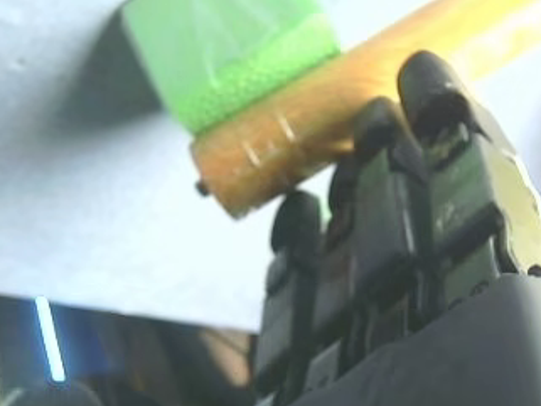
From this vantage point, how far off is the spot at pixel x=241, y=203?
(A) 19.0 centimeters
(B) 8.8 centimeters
A
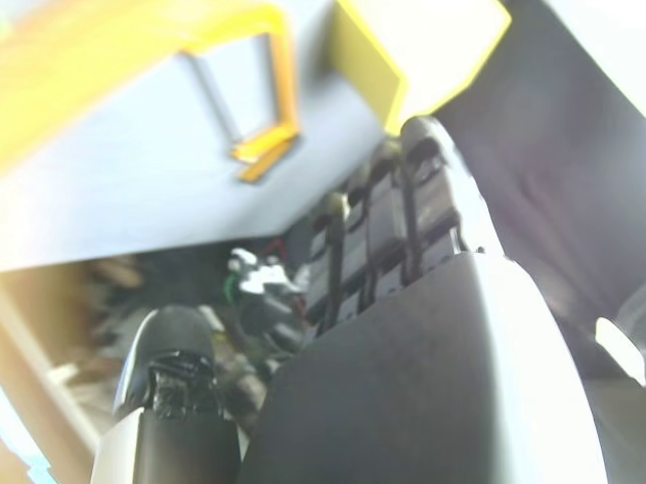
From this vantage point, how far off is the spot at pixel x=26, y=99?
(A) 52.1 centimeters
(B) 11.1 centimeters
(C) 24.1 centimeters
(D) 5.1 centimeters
B
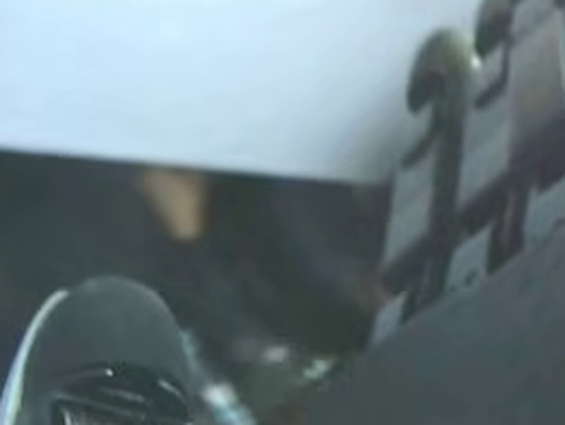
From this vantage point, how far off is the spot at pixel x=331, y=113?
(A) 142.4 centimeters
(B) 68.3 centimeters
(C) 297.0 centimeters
B
